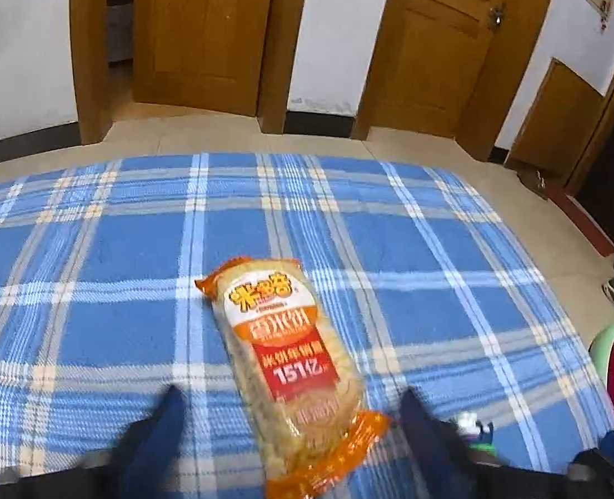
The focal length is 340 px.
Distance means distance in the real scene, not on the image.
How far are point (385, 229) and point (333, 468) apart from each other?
0.152 metres

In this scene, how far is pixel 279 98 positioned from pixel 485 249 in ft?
4.838

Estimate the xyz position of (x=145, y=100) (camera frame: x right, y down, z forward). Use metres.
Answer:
(-0.941, -0.923, 1.747)

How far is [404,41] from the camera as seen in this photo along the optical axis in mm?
1580

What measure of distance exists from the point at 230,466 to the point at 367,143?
177.0 cm

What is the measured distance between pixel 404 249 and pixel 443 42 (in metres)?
2.014

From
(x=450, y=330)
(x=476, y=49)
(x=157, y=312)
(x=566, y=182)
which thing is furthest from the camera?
(x=566, y=182)

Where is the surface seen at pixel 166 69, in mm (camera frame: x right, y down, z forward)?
(-753, -1031, 1604)

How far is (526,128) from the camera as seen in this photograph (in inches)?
72.25

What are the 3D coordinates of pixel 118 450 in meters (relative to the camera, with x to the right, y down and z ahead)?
(-0.047, 0.048, 0.064)

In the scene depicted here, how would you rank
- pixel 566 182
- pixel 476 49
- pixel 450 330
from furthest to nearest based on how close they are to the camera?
pixel 566 182 → pixel 476 49 → pixel 450 330

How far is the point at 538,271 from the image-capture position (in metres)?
0.219

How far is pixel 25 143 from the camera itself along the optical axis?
1.200 metres

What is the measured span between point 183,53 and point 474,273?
1.872 metres

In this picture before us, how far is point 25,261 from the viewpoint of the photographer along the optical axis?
0.471 feet

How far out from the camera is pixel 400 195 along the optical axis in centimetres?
25.1

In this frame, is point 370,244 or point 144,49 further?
point 144,49

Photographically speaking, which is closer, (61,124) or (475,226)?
(475,226)

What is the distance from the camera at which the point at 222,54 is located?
1.513 metres

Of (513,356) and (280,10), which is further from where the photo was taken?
(280,10)

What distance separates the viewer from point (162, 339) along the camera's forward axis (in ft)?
0.424

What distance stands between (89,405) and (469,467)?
0.129m

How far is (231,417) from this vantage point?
0.111 m
